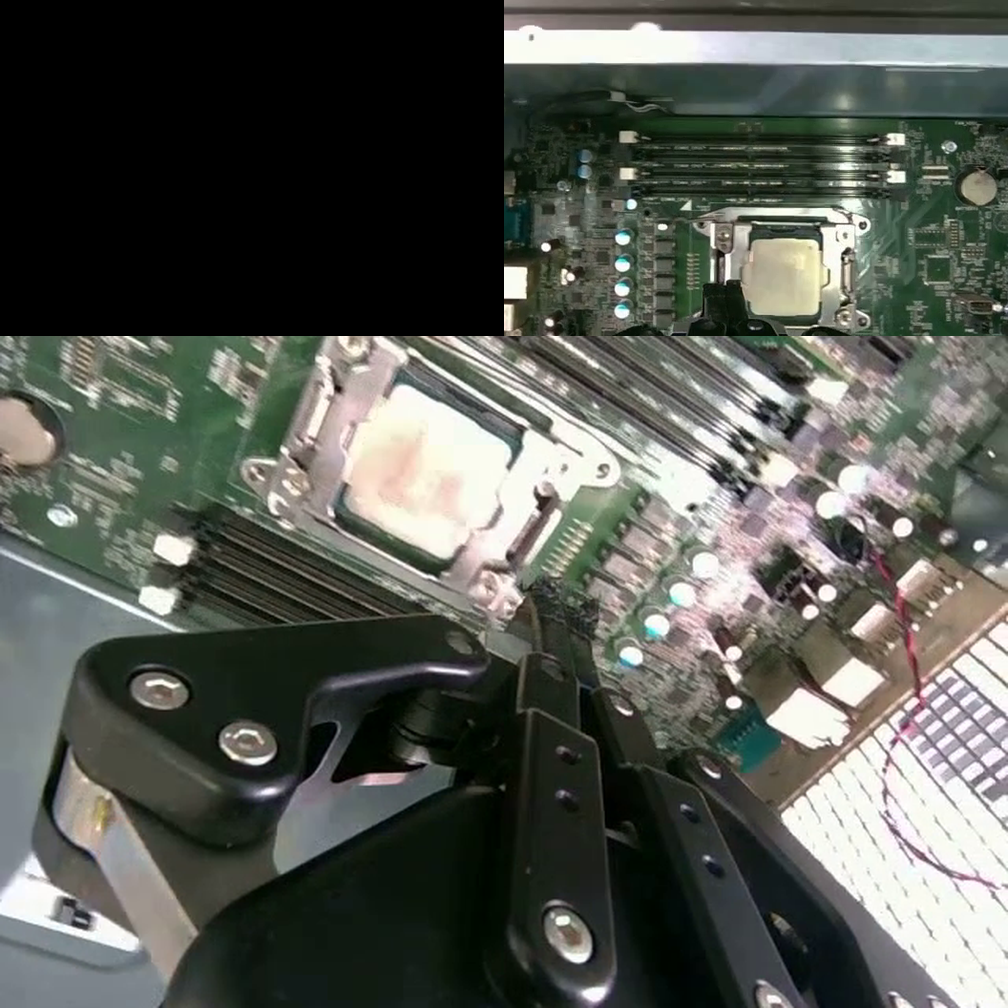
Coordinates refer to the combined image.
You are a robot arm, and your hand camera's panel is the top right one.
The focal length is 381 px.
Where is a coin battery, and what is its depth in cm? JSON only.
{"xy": [973, 188], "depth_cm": 21.6}
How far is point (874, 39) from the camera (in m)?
0.07
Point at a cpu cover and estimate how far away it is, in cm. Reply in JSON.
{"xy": [849, 267], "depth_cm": 21.4}
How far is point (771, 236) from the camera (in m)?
0.22
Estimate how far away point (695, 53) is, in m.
0.07
